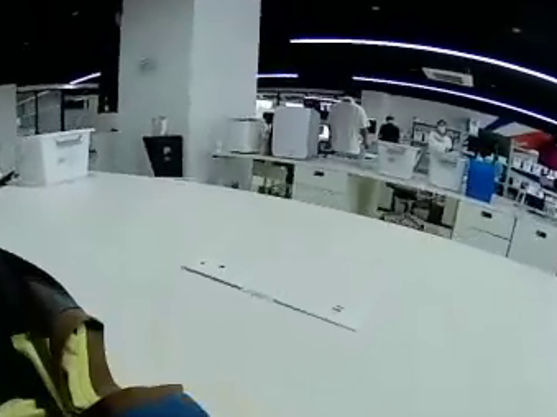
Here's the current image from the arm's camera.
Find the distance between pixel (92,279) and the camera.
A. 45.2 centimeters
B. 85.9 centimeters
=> A
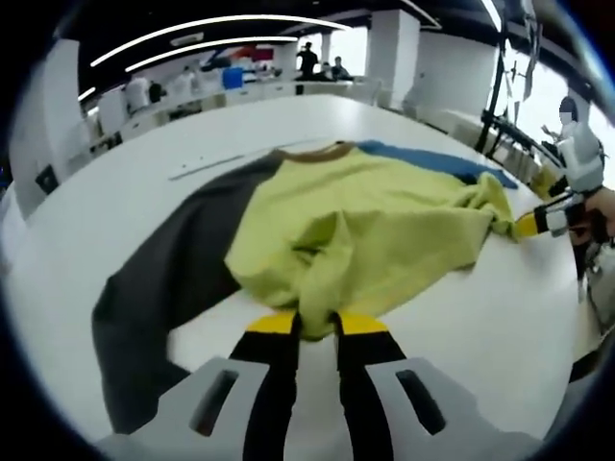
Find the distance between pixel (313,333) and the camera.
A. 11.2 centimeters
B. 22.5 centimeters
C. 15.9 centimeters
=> A
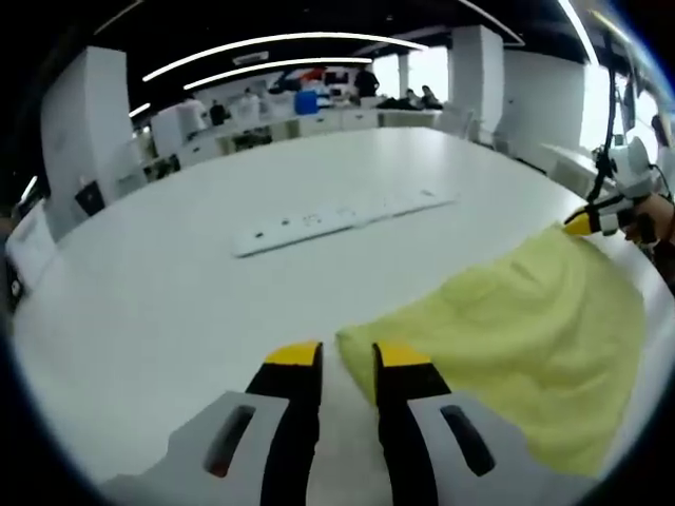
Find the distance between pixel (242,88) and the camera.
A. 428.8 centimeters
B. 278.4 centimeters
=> A
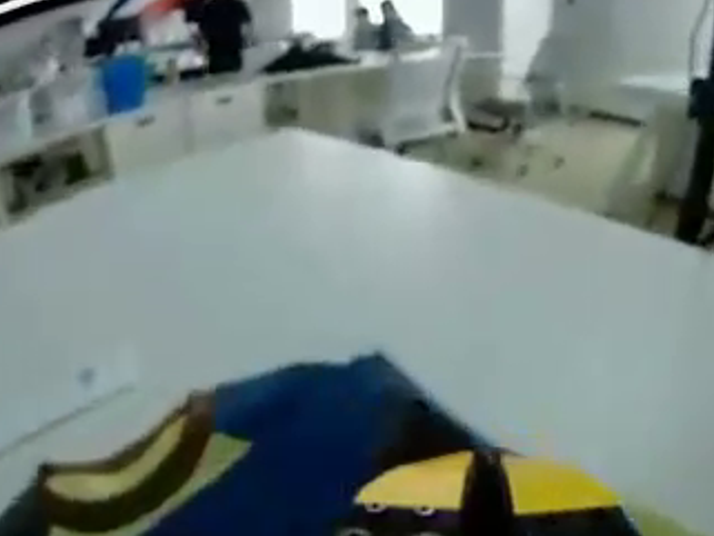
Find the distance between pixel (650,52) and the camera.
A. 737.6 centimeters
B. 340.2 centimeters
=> B
